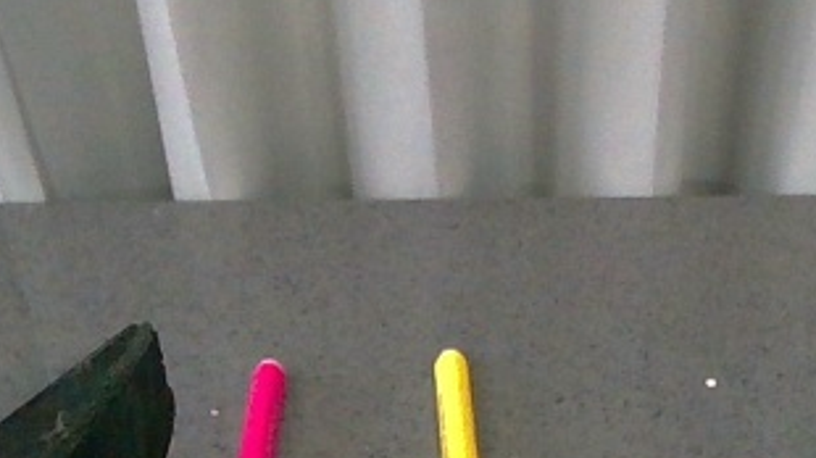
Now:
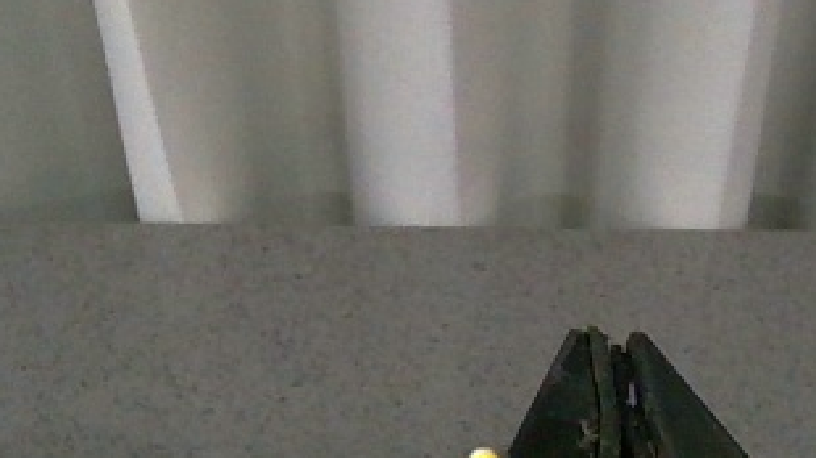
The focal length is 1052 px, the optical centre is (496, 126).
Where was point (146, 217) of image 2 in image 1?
[180, 197]
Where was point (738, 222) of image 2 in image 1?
[670, 191]
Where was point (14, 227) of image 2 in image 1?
[74, 206]
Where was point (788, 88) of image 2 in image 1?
[710, 78]
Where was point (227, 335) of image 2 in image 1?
[248, 280]
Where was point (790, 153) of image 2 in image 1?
[718, 135]
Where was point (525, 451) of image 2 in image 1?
on the gripper
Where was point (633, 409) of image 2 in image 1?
on the gripper
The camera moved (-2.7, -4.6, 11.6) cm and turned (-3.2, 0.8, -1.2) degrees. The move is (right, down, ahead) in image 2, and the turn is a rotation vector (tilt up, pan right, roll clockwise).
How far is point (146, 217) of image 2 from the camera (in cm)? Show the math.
In image 1: (180, 197)
Lens distortion: small
Without the rotation = (180, 197) rotated by (3.2, -0.8, 1.2) degrees = (164, 132)
Parallax in y = 132 - 217 = -85 px
Pixels from centre = 132 - 126 = 6 px
Depth = (focal length * move down - pixels from centre * move ahead) / parallax = (1052 * (-4.6) - 6 * 11.6) / (-85) = (-4839.2 - 69.6) / (-85) = -4908.8 / (-85) = 57.8 cm
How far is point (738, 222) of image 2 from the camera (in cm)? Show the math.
In image 1: (670, 191)
Lens distortion: small
Without the rotation = (670, 191) rotated by (3.2, -0.8, 1.2) degrees = (654, 136)
Parallax in y = 136 - 222 = -86 px
Pixels from centre = 136 - 126 = 10 px
Depth = (focal length * move down - pixels from centre * move ahead) / parallax = (1052 * (-4.6) - 10 * 11.6) / (-86) = (-4839.2 - 116) / (-86) = -4955.2 / (-86) = 57.6 cm
